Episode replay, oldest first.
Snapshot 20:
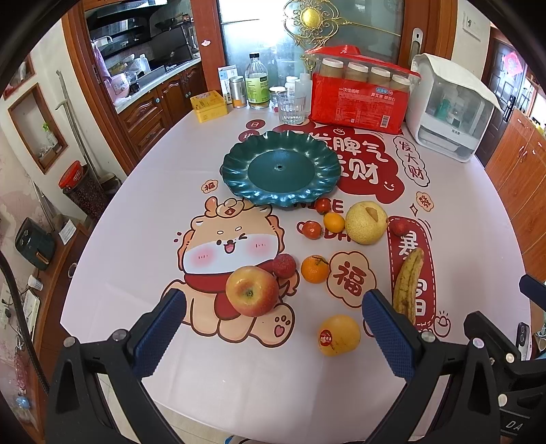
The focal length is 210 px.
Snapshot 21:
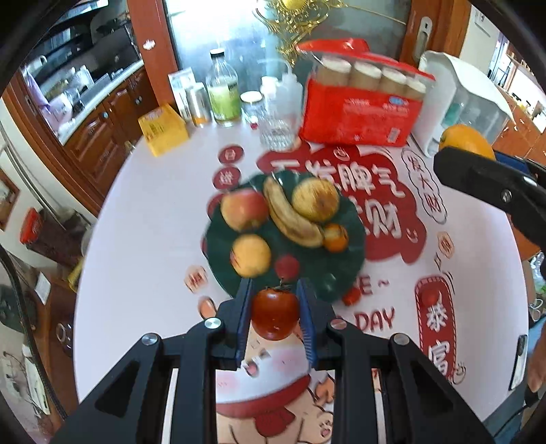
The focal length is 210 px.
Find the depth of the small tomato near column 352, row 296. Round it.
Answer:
0.26 metres.
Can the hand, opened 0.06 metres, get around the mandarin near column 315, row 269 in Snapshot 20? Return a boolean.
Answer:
True
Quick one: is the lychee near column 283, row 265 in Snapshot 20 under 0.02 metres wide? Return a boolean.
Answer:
False
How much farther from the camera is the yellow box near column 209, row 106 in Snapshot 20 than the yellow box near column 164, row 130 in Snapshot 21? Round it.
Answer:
0.15 metres.
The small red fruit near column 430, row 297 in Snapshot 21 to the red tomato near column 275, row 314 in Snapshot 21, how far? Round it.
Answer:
0.29 metres.
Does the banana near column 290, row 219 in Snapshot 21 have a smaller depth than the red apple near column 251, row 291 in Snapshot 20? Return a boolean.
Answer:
False
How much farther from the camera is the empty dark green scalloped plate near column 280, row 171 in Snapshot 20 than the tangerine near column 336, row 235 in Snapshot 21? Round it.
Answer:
0.14 metres.
